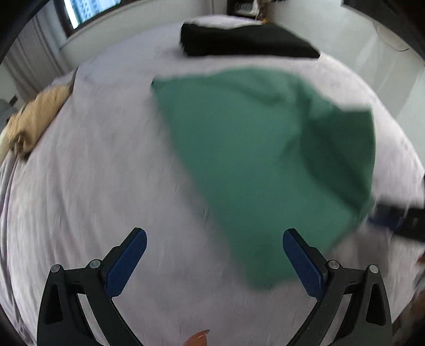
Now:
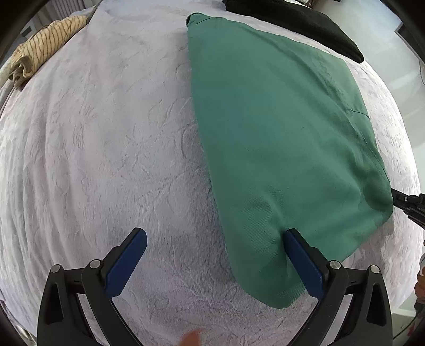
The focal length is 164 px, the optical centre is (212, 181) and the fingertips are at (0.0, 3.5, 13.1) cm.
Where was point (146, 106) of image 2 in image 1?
[143, 171]
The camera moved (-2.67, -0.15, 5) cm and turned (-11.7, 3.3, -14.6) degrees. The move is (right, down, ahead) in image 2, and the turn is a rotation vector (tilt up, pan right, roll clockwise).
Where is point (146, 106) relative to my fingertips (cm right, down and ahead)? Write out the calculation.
Same point in image 1: (143, 171)
Lens distortion: too large to triangulate
Depth by eye ≈ 16.1 cm
Right of the camera ≈ -7.4 cm
Down from the camera ≈ -8.4 cm
Offset = (right, down, depth) − fingertips = (-7.4, -8.4, 16.1) − (0.0, 3.5, 13.1) = (-7.4, -11.9, 3.0) cm
Is that point where the fingertips would close? no
